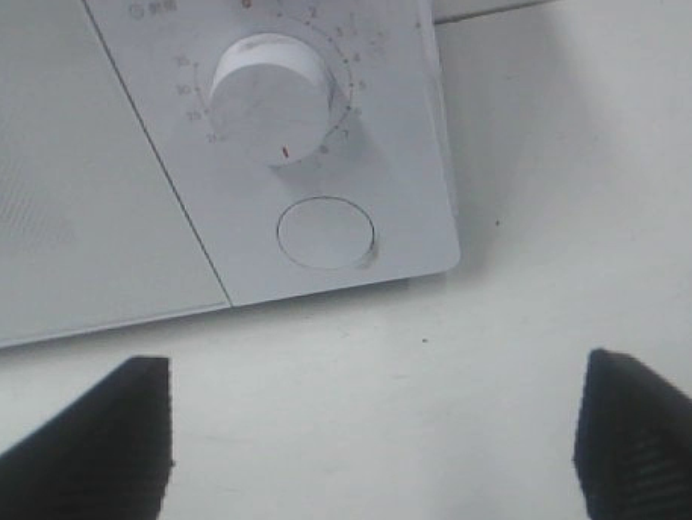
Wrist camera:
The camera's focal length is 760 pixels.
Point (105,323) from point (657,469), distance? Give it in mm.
262 mm.

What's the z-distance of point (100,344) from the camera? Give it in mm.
333 mm.

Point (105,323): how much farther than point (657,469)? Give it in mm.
224 mm.

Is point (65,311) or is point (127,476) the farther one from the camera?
Point (65,311).

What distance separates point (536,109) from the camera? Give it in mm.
390 mm.

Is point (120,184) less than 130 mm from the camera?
No.

